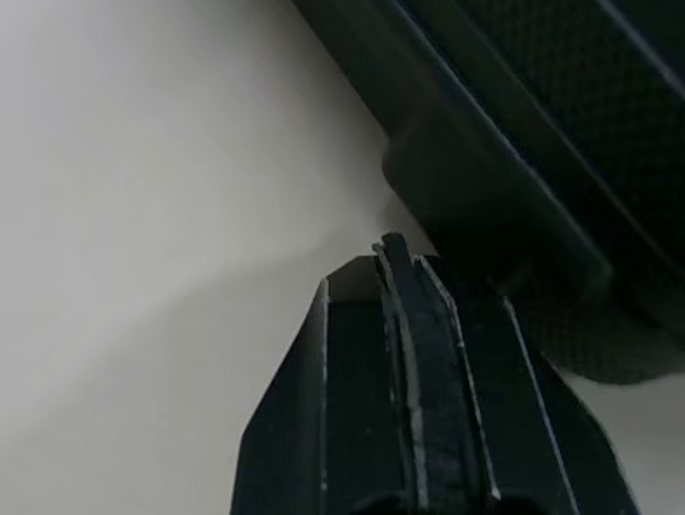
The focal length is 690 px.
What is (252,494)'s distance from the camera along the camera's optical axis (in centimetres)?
5.7

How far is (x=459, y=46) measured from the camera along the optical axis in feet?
0.239

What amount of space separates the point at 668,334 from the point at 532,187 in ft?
0.068

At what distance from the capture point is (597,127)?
62mm

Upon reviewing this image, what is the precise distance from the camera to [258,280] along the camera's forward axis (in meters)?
0.103

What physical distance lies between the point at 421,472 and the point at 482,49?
4.2cm

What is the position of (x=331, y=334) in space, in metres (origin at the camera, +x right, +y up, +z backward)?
(-0.001, -0.007, -0.066)

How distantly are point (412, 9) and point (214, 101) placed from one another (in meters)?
0.047

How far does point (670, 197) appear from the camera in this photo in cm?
6.0

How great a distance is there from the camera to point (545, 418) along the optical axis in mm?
60

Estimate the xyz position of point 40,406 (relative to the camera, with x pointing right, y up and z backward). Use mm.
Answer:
(-42, -21, -95)

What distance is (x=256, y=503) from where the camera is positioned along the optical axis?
0.056m

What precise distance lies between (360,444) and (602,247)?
0.031 m

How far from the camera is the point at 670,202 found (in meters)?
0.060

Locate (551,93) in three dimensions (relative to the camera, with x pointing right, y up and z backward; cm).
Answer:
(2.0, 1.6, -6.5)

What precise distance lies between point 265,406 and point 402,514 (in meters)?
0.017

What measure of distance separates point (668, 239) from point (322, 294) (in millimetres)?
34

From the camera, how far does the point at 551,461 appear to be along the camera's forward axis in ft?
0.185
